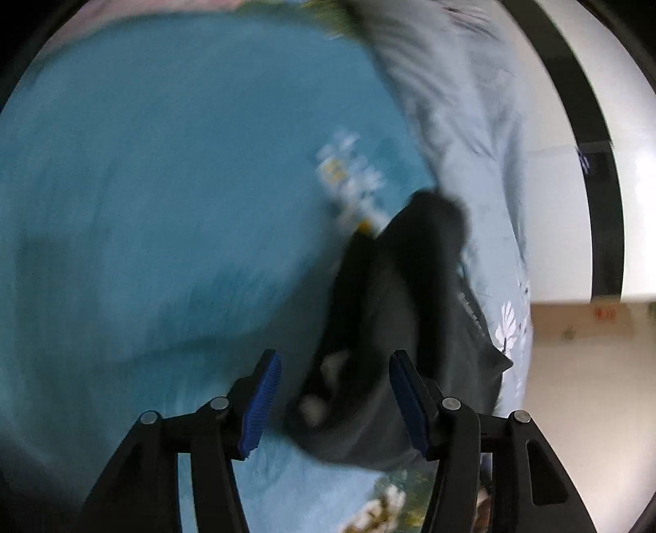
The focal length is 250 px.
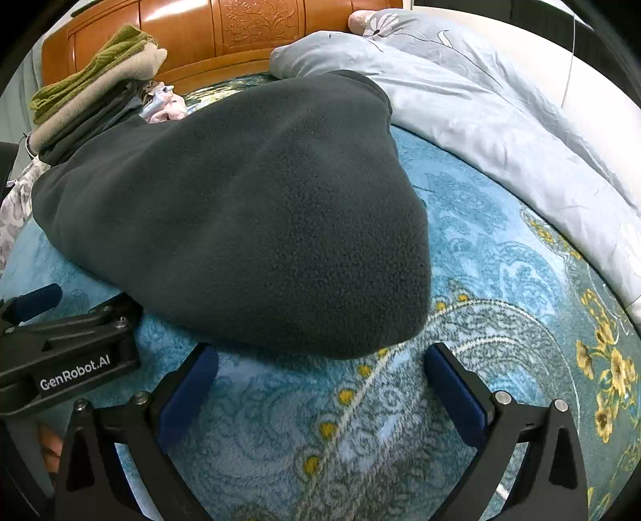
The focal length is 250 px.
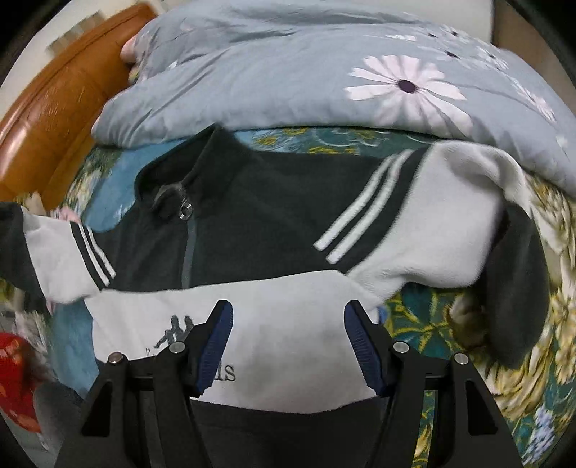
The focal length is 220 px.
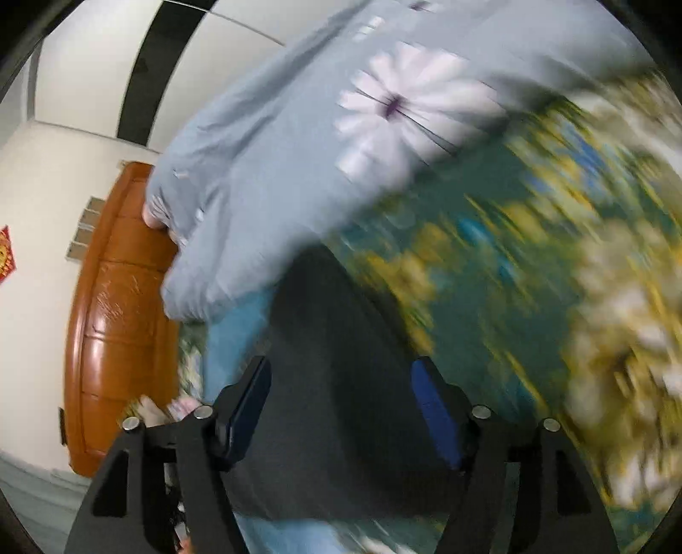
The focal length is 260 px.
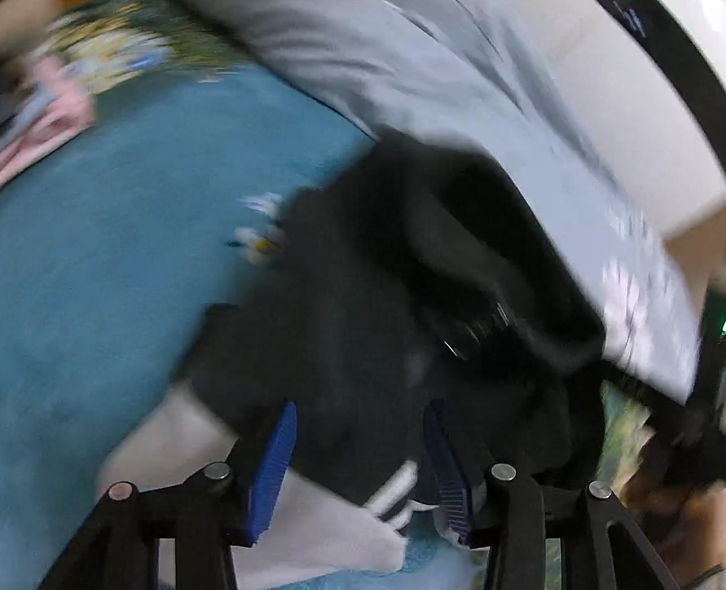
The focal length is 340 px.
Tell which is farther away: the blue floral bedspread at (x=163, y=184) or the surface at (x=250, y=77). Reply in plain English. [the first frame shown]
The surface at (x=250, y=77).

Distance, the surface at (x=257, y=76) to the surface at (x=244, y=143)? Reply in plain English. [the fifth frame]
I'd say 0.143m.

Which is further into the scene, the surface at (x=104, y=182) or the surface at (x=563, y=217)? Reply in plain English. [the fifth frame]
The surface at (x=563, y=217) is further.

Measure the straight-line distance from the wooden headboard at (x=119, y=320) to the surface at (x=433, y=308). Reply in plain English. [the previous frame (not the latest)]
~1.244m

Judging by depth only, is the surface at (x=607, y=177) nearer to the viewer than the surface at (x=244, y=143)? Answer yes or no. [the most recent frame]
no

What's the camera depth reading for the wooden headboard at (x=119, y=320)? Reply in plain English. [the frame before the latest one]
0.856m or so.

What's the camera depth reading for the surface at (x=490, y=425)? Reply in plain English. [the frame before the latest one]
0.062m or so.

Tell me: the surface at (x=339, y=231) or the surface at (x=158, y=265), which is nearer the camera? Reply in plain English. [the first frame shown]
The nearer one is the surface at (x=158, y=265).

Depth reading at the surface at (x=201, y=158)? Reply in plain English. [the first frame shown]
Its depth is about 0.165m.

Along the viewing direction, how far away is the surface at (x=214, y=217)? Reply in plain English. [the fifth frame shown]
Somewhere near 0.253m.

